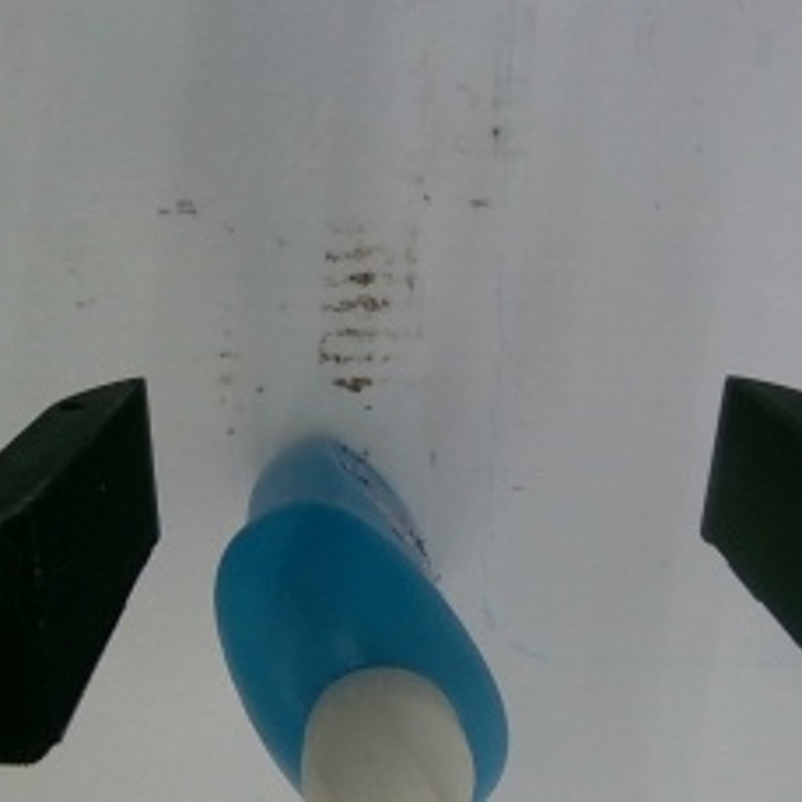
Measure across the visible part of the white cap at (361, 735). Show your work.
Actual size ≈ 3.0 cm
Edge pixels: (306, 735), (464, 735)
Size in pixels = 464 - 306 = 158 px
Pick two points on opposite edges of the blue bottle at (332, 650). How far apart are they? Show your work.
Actual size ≈ 5.0 cm
Edge pixels: (244, 697), (440, 595)
Size in pixels = √((440 - 244)² + (697 - 595)²) = 221 px
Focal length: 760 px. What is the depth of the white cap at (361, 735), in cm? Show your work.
Distance from the camera = focal length × actual size / size in pixels = 760 × 3.0 / 158 = 14.4 cm
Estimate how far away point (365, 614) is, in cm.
16.5
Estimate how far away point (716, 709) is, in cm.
34.1
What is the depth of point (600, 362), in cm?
33.5
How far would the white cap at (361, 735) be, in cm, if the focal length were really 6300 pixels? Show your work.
Distance from the camera = focal length × actual size / size in pixels = 6300 × 3.0 / 158 = 119.6 cm
